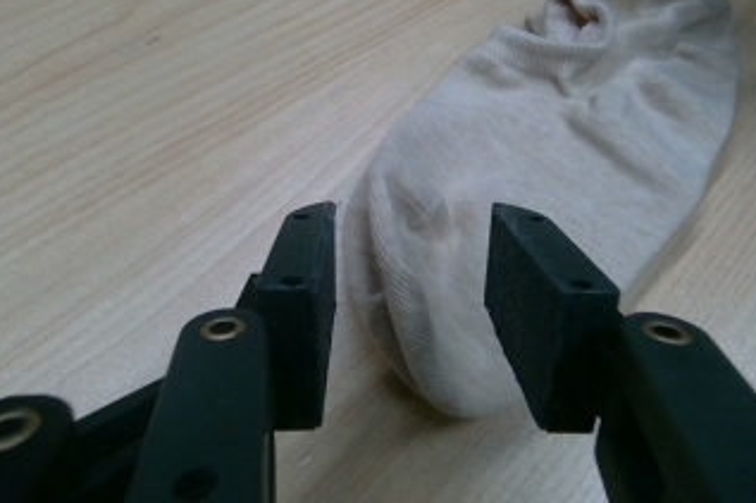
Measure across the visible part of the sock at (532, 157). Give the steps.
Actual span ≈ 8.9 cm
Endpoints: (448, 73), (642, 267)
Apparent span = √((642 - 448)² + (267 - 73)²) = 274 px
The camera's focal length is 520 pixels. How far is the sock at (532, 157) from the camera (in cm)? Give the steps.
Depth = focal length × actual span / apparent span = 520 × 8.9 / 274 = 16.9 cm
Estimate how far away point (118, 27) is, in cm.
20.3
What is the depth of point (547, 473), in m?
0.122
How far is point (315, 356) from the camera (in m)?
0.075
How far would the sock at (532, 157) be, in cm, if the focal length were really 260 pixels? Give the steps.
Depth = focal length × actual span / apparent span = 260 × 8.9 / 274 = 8.4 cm
